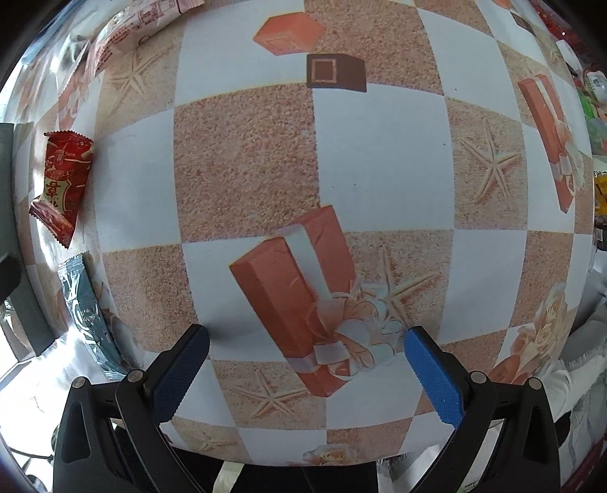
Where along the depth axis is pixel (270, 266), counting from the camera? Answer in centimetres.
11.2 cm.
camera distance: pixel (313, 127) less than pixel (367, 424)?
Yep.
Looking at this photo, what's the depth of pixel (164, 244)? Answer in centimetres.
11.2 cm.
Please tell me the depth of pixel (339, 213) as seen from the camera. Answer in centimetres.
10.6 cm.
